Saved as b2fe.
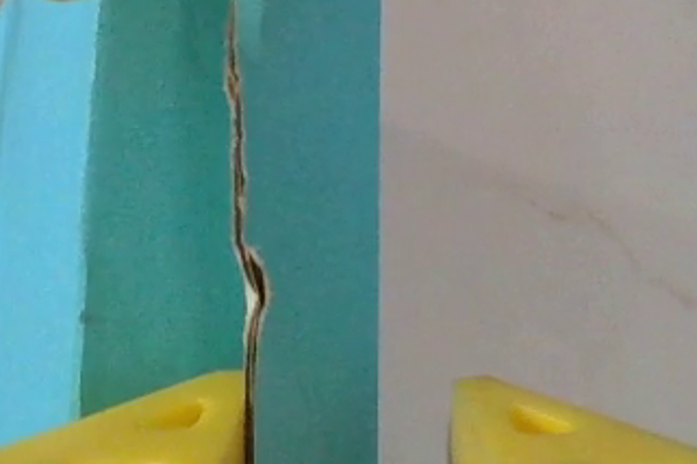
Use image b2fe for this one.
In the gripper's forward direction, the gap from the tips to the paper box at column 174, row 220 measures one centimetre.
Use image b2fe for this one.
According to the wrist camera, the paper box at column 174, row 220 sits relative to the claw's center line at two centimetres up.
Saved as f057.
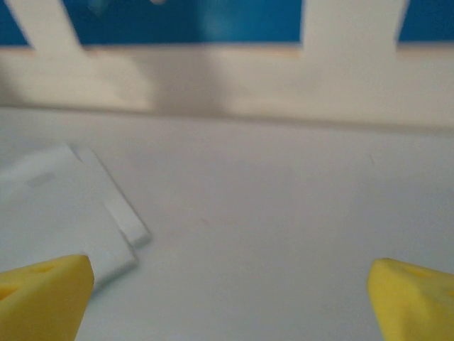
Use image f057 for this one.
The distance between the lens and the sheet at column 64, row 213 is thirty-nine centimetres.
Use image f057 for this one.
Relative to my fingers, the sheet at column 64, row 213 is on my left.
